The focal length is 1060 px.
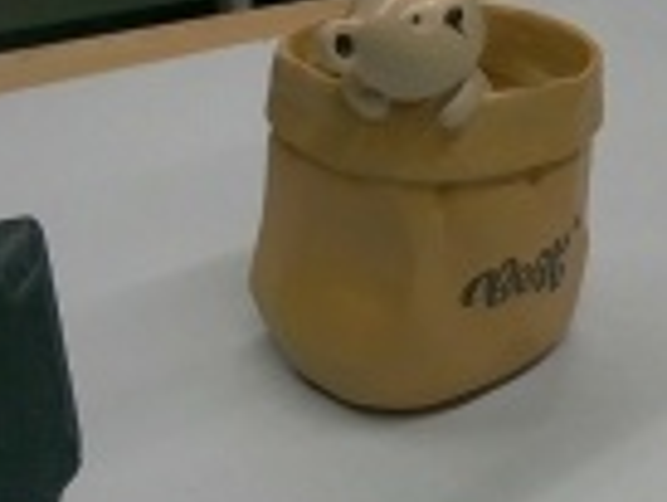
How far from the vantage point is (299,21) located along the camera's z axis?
0.570 metres

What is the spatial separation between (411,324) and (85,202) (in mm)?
150

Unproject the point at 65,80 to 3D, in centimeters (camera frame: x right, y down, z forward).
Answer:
(-11.1, -7.2, 47.7)

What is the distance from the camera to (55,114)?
0.411 meters

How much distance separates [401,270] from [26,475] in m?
0.154

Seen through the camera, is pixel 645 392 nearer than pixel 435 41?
No

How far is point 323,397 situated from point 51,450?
17.5cm

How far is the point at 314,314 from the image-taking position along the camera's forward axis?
0.799 feet

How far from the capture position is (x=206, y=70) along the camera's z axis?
452 mm

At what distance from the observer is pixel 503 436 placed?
24.0 cm

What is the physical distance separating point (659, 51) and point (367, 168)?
320 millimetres

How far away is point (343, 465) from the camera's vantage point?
0.233m

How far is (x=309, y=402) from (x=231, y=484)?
32mm

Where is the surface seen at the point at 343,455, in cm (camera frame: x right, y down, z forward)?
(0.3, 4.6, 23.6)

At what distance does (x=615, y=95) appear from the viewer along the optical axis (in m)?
0.440

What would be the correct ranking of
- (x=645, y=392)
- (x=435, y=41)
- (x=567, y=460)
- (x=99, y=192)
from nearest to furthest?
(x=435, y=41) → (x=567, y=460) → (x=645, y=392) → (x=99, y=192)

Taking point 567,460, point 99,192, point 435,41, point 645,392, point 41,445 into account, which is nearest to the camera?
point 41,445

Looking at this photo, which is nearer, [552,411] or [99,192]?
[552,411]

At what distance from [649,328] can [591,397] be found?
0.038 meters

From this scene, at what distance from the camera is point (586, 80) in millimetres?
232

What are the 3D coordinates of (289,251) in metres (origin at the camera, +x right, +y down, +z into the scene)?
(-0.009, 0.000, 0.247)

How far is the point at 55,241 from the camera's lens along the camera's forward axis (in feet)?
1.071

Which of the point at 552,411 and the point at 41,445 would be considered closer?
the point at 41,445
